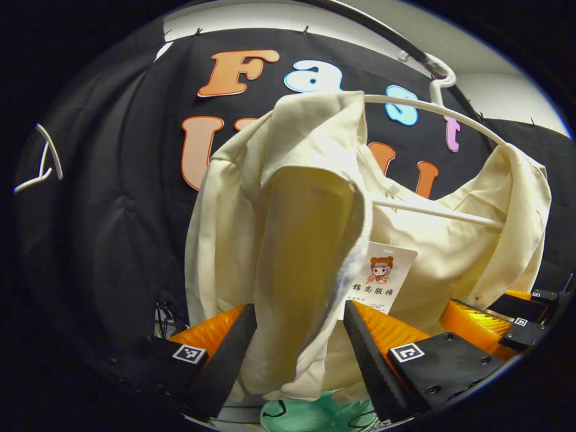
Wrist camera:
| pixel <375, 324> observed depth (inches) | 4 |
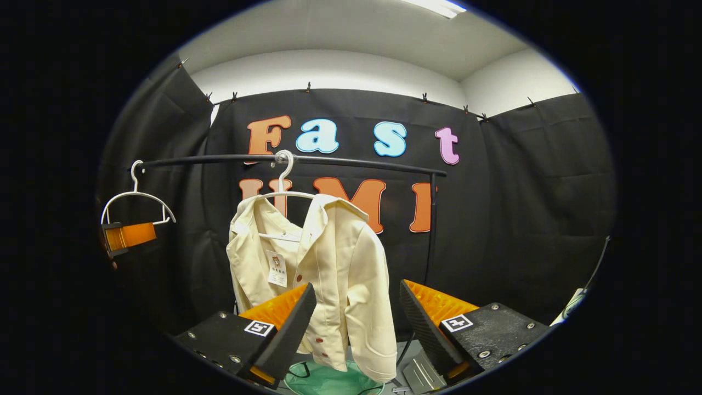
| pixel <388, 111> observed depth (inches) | 42 |
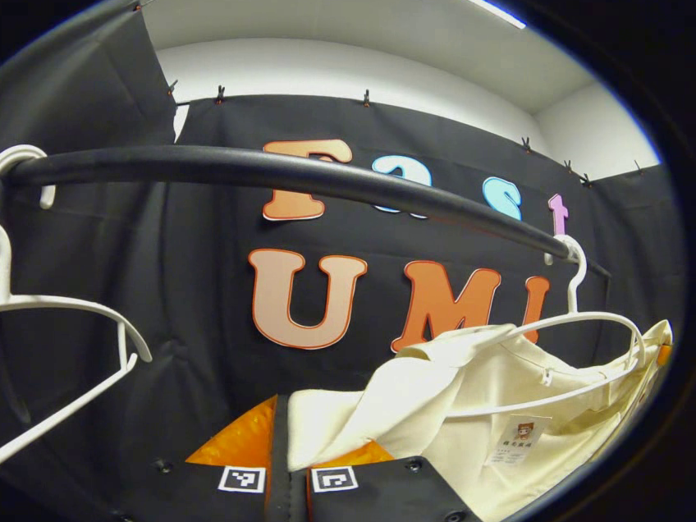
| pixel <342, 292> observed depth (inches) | 29 |
